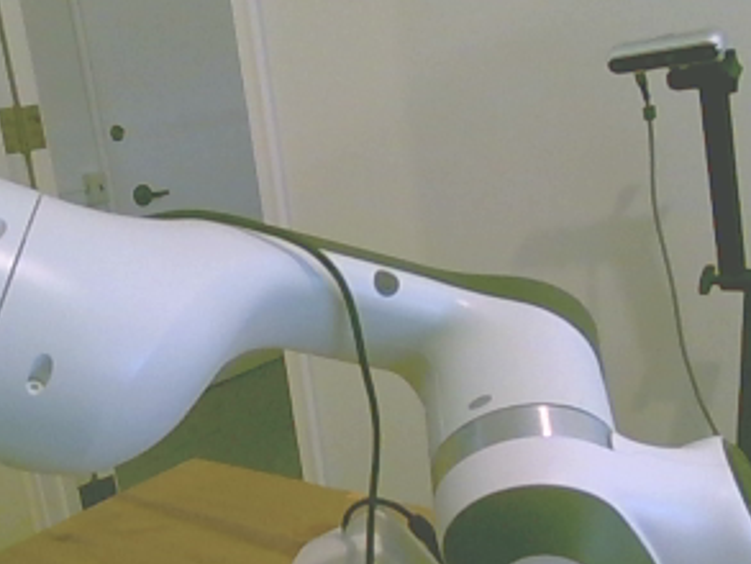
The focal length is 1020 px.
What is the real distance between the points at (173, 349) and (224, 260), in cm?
5.9
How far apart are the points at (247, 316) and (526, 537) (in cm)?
15.5
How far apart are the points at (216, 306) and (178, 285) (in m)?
0.021
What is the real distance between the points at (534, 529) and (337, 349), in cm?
14.2
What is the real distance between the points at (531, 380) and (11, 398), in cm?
24.1
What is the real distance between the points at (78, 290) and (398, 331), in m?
0.196
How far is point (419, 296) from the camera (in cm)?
51.5
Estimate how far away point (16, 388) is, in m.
0.366
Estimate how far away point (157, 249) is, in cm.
40.5
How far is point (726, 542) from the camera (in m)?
0.474
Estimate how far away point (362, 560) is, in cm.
57.6
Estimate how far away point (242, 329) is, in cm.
44.6
